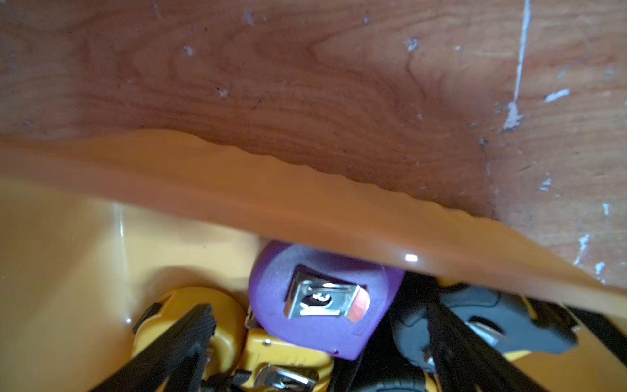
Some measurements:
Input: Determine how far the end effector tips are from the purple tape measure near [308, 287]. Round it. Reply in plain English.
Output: Roughly 2 centimeters.
